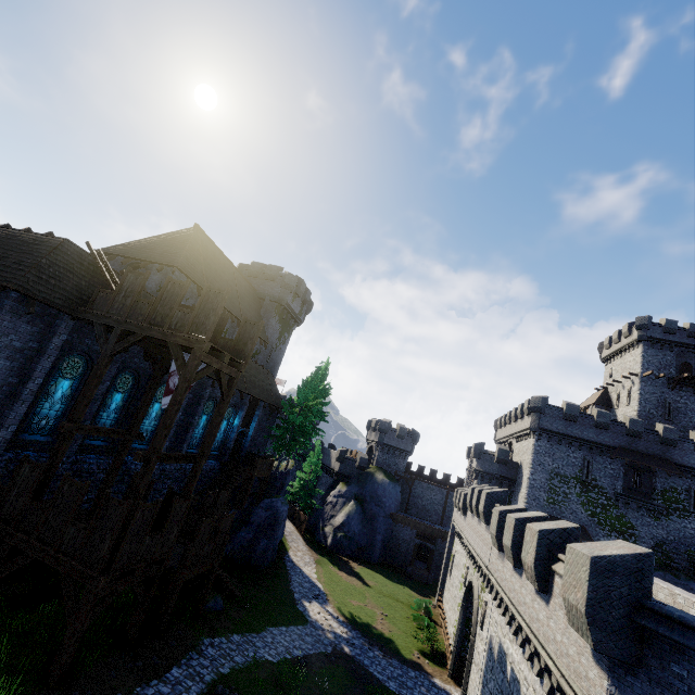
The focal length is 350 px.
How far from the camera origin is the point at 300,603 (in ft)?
88.3

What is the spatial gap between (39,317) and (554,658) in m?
21.0

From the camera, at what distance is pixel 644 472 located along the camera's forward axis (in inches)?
1410

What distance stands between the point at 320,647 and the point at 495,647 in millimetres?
11267

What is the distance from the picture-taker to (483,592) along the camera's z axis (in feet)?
66.4

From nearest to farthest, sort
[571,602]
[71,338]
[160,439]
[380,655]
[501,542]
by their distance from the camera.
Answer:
1. [571,602]
2. [160,439]
3. [71,338]
4. [501,542]
5. [380,655]

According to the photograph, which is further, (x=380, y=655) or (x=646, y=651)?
(x=380, y=655)

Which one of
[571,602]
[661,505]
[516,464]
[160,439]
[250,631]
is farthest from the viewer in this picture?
[516,464]

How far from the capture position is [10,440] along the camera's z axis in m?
13.8

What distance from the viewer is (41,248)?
14953mm

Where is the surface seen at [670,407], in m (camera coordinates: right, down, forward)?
(38.55, 7.19, 41.47)

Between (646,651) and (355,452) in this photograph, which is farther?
(355,452)

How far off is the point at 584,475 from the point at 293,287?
36855 mm

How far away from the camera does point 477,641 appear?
19.2m

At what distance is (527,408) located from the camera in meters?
40.7

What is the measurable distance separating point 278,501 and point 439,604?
64.3 feet

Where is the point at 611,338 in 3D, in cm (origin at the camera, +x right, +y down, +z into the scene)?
(3952, -138, 5194)

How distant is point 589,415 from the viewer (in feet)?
124

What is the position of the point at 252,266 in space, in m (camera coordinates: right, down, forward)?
(-10.90, -9.28, 39.88)

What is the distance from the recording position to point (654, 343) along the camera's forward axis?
145 feet

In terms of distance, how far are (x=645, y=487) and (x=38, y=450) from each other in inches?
1935

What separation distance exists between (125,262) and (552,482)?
44.0m

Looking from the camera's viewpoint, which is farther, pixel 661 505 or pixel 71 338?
pixel 661 505
